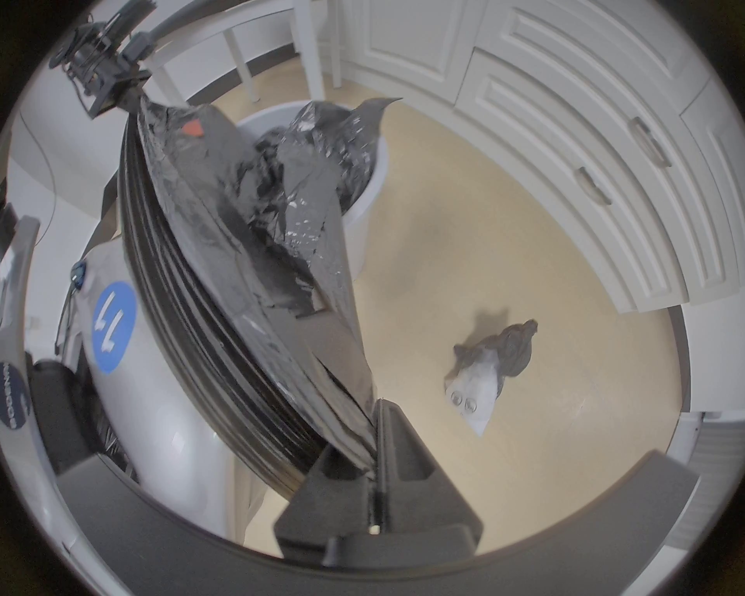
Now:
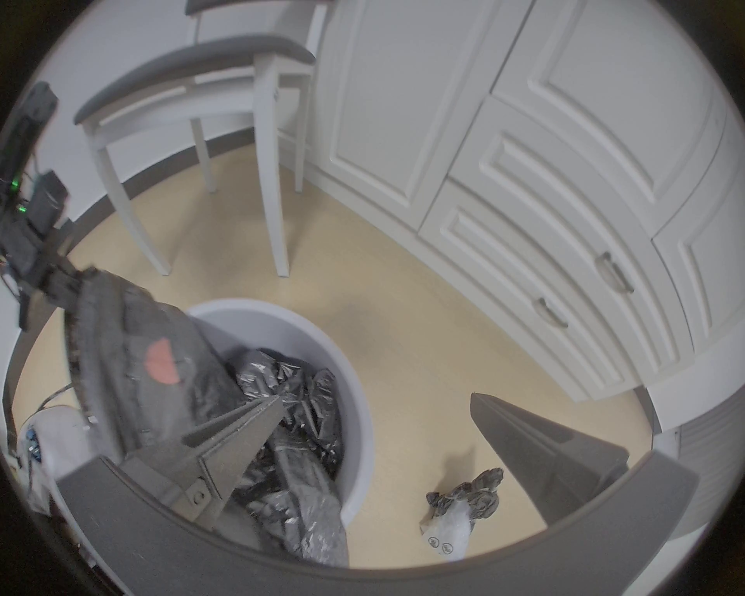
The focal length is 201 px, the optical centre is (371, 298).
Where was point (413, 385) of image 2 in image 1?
[448, 234]
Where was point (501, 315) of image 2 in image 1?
[544, 191]
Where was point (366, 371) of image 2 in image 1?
[403, 216]
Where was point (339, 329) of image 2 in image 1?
hidden
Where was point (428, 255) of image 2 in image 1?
[468, 129]
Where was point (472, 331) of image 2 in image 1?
[513, 202]
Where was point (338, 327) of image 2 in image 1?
hidden
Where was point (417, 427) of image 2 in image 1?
[450, 272]
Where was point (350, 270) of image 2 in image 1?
[390, 139]
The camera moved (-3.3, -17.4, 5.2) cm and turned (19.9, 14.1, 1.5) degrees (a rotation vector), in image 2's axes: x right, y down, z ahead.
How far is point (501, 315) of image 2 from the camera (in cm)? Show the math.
Match in image 1: (544, 191)
Lens distortion: too large to triangulate
Estimated depth ≈ 51.0 cm
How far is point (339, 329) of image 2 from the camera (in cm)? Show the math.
Match in image 1: hidden, so can't triangulate
Estimated depth ≈ 43.0 cm
